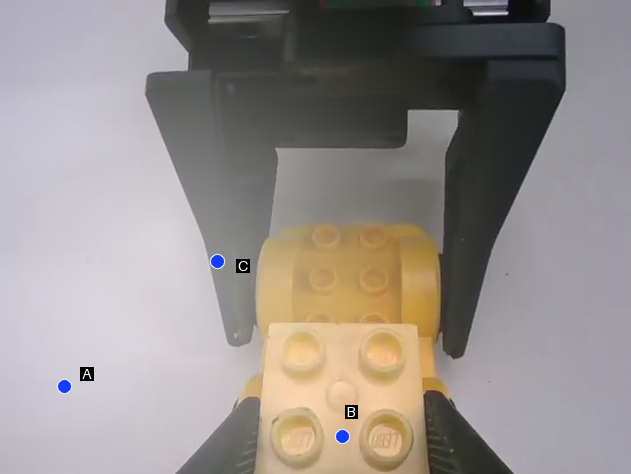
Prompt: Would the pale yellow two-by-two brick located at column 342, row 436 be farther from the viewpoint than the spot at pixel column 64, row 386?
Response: No.

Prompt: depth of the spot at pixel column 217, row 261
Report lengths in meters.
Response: 0.128

